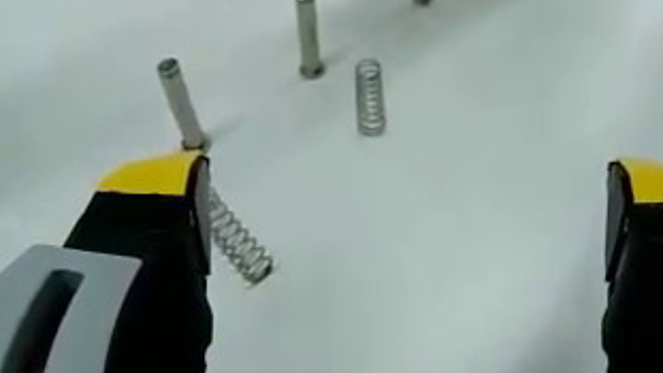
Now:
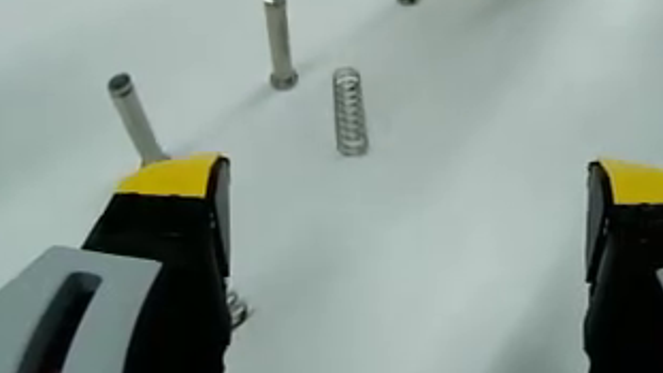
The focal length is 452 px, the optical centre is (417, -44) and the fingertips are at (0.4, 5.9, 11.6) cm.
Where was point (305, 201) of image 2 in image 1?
[330, 176]
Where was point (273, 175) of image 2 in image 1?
[301, 155]
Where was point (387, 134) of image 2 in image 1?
[404, 118]
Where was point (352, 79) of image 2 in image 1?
[374, 69]
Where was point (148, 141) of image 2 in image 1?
[190, 121]
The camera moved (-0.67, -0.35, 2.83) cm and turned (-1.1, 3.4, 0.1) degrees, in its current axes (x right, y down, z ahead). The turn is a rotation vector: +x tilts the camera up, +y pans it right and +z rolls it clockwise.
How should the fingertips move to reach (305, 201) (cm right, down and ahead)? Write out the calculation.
Match in image 1: (330, 176)
Lens distortion: too large to triangulate
Depth by eye ≈ 17.7 cm
Right of the camera ≈ -5.0 cm
Down from the camera ≈ 11.0 cm
Offset = (right, down, depth) - fingertips = (-5.0, 11.0, 17.7) - (0.4, 5.9, 11.6) = (-5.4, 5.1, 6.1) cm
Between the fingers? no
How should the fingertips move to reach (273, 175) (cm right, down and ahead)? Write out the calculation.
Match in image 1: (301, 155)
Lens distortion: too large to triangulate
Depth by eye ≈ 18.8 cm
Right of the camera ≈ -6.8 cm
Down from the camera ≈ 10.3 cm
Offset = (right, down, depth) - fingertips = (-6.8, 10.3, 18.8) - (0.4, 5.9, 11.6) = (-7.2, 4.4, 7.2) cm
Between the fingers? no
